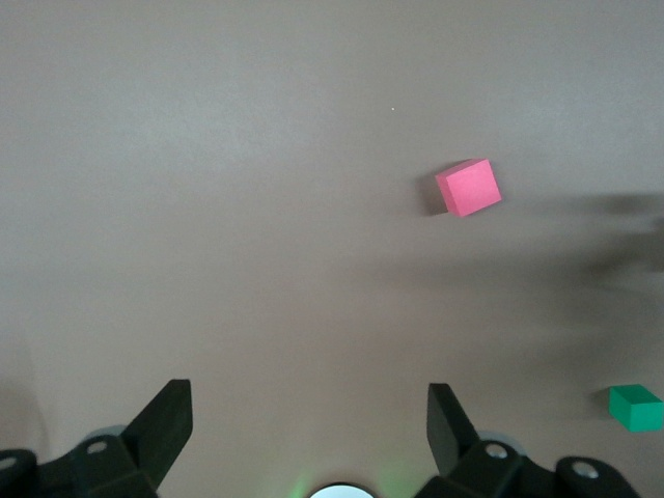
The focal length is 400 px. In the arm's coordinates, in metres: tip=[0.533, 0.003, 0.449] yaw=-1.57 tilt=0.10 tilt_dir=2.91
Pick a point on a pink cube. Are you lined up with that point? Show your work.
Pink cube: pixel (469, 187)
Going straight down, the gripper lands at: (335, 238)
Gap right in the picture ≈ 0.181 m
Gap up in the picture ≈ 0.075 m
Picture right, in the arm's axes = (cos(yaw), sin(yaw)) = (cos(-1.57), sin(-1.57)) = (0.001, -1.000)
Picture up, in the arm's axes = (-sin(yaw), cos(yaw)) = (1.000, 0.001)
Move = gap right × picture right + gap up × picture up = 0.181 × (0.001, -1.000) + 0.075 × (1.000, 0.001) = (0.075, -0.181) m
Goal = tip + move = (0.533, 0.003) + (0.075, -0.181) = (0.608, -0.178) m
Distance to move = √(0.075² + (-0.181)²) = 0.196 m
Lined up (within 0.02 m)? 0.196 ≥ 0.02, so no
